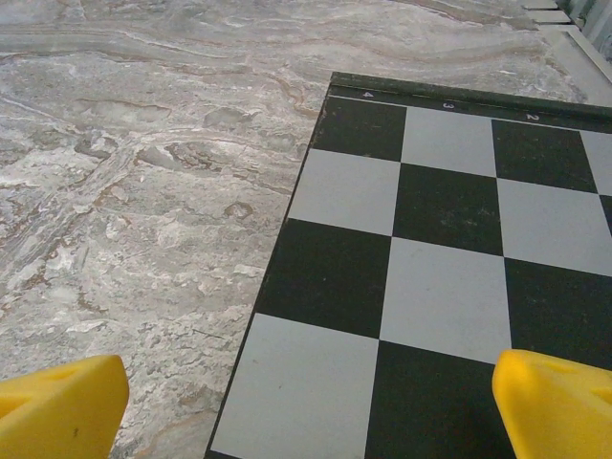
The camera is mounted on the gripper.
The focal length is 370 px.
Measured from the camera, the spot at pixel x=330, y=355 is 11.2cm away.
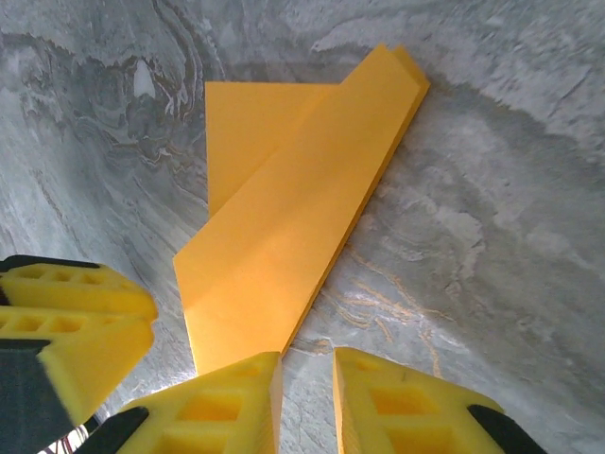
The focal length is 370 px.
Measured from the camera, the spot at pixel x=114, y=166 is 22.2cm away.
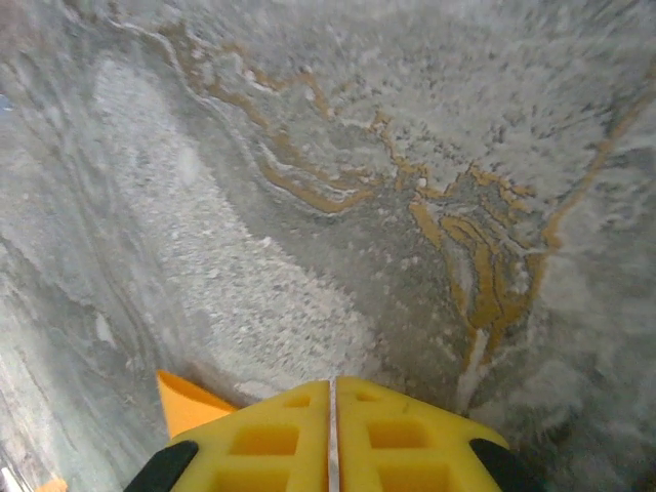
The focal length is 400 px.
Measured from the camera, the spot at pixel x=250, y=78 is 9.9cm away.
